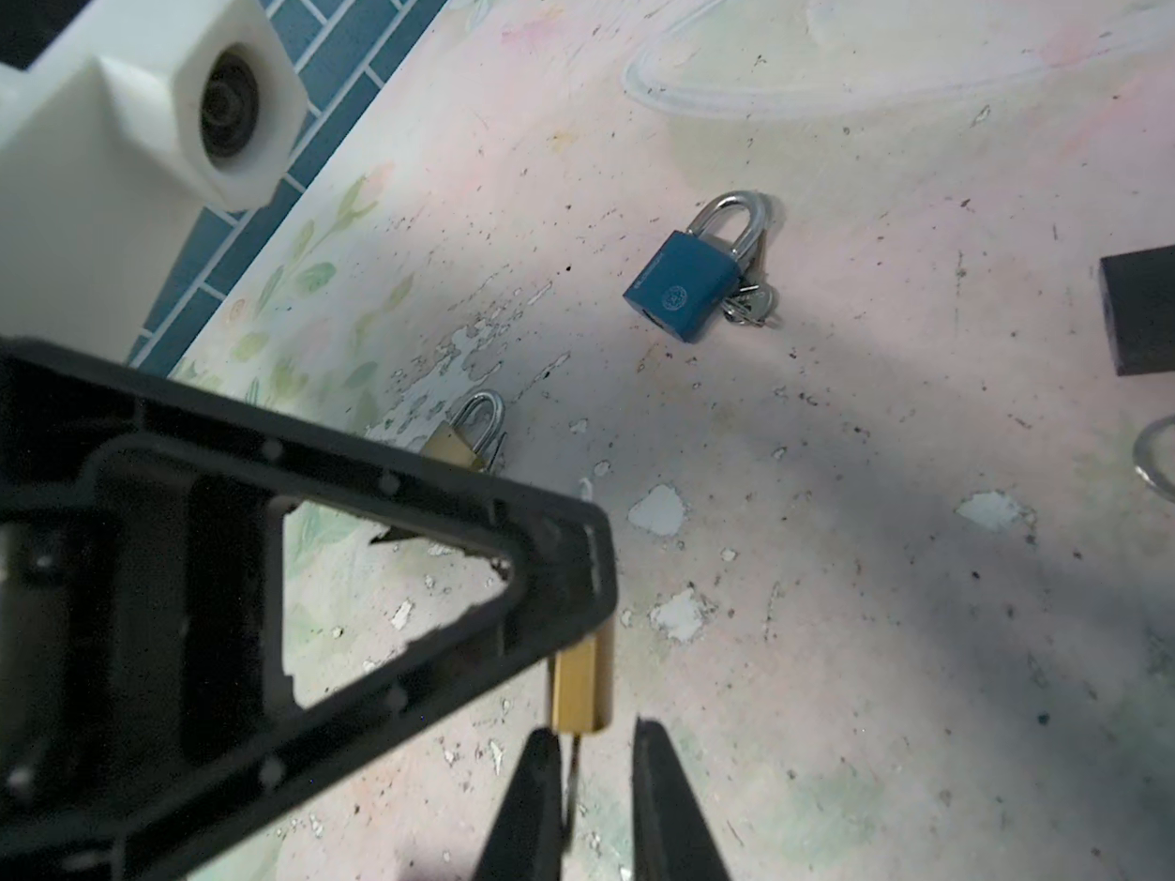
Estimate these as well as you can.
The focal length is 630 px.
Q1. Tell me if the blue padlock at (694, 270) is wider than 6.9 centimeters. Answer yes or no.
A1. No

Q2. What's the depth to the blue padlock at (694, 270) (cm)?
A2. 25.0 centimeters

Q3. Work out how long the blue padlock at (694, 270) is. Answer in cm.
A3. 6.5 centimeters

